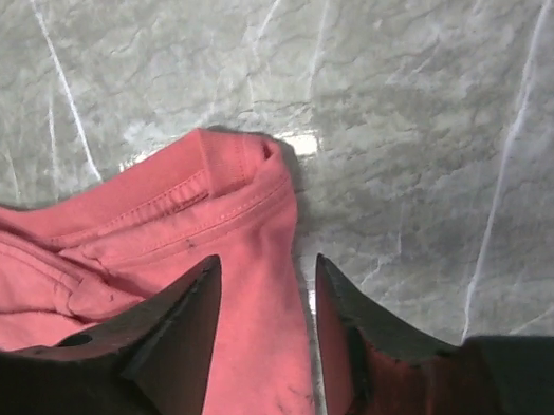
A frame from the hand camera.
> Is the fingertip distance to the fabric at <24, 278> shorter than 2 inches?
nope
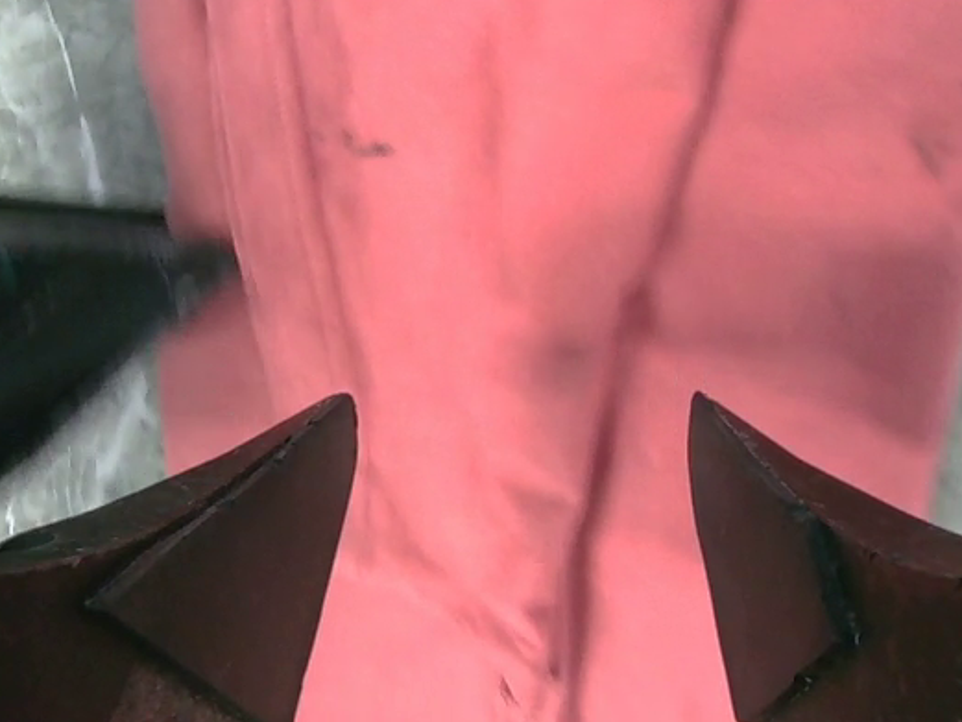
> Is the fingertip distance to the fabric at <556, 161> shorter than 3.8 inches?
yep
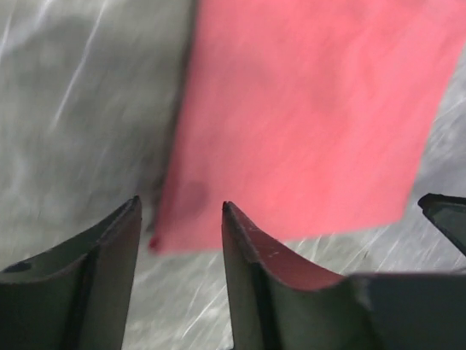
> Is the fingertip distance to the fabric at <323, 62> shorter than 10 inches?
yep
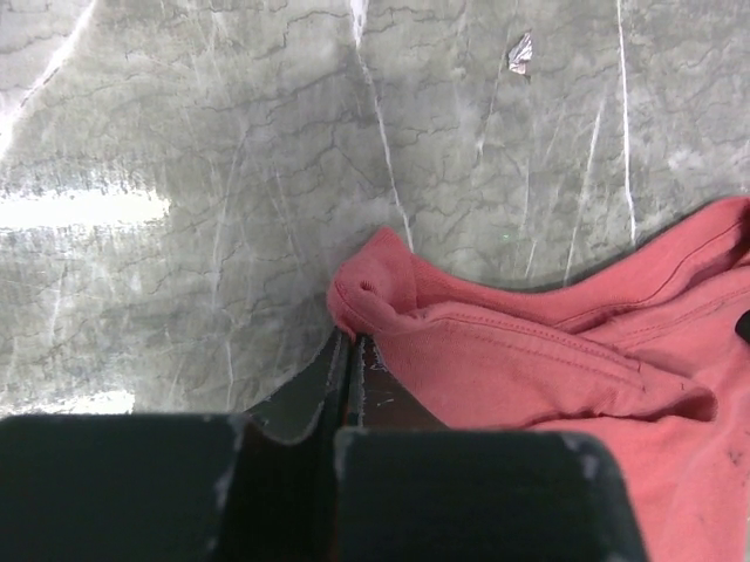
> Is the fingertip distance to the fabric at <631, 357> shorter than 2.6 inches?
nope
